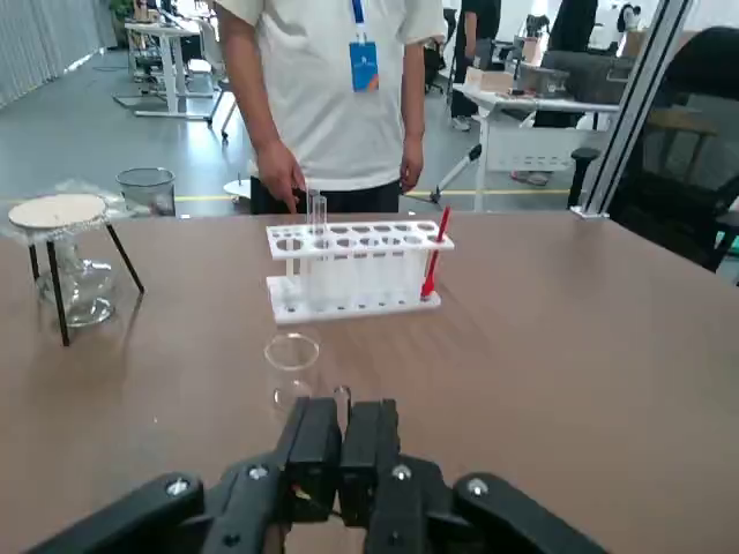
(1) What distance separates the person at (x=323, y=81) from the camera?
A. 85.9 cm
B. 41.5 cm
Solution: A.
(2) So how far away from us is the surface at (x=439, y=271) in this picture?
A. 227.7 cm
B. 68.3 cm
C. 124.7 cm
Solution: B.
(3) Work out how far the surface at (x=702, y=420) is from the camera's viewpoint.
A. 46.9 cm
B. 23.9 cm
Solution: A.
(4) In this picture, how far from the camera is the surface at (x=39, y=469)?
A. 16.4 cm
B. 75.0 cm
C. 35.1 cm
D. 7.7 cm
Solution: C.
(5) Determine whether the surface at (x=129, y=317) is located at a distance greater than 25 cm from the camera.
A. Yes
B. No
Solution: A.
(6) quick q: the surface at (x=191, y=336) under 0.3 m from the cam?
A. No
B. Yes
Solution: A.
